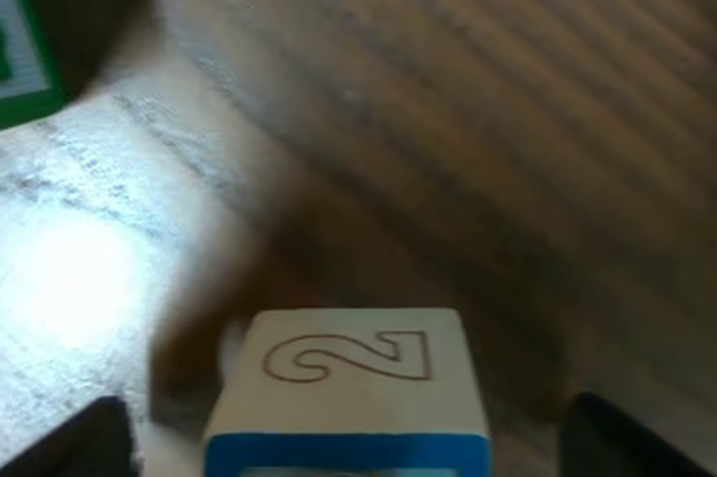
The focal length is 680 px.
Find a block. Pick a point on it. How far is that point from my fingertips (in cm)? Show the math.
Where the fingertips would meet: at (338, 447), depth: about 9.5 cm
Block: at (349, 438), depth: about 6.7 cm
Ahead = object depth - fingertip depth = 6.7 - 9.5 = -2.8 cm
Right of the fingertips: about 0.1 cm
Down from the fingertips: about -1.1 cm
Distance = sqrt(ahead^2 + right^2 + down^2) = sqrt((-2.8)^2 + 0.1^2 + (-1.1)^2) = 3.0 cm
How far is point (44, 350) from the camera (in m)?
0.10
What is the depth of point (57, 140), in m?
0.09
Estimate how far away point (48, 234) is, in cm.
9.7
